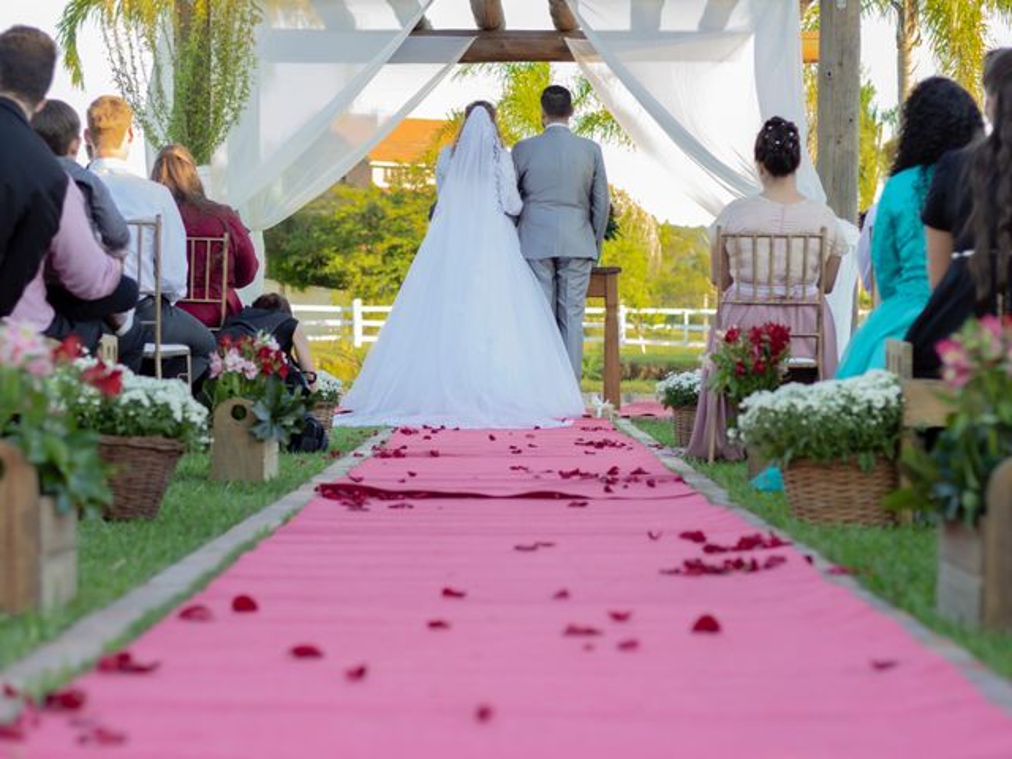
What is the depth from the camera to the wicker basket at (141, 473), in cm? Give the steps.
Edges: (98, 450), (184, 450)
Actual size across the view: about 26.3 cm
Size in pixels = 184 - 98 = 86 px
Focal length: about 1720 px
Depth = focal length * actual size / size in pixels = 1720 * 26.3 / 86 = 526.0 cm
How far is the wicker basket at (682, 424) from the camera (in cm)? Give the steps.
Edges: (684, 406), (684, 447)
Actual size across the view: about 20.9 cm
Size in pixels = 447 - 406 = 41 px
Depth = focal length * actual size / size in pixels = 1720 * 20.9 / 41 = 876.8 cm
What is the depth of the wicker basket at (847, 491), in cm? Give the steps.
Edges: (784, 483), (896, 483)
Actual size across the view: about 34.1 cm
Size in pixels = 896 - 784 = 112 px
Depth = focal length * actual size / size in pixels = 1720 * 34.1 / 112 = 523.7 cm
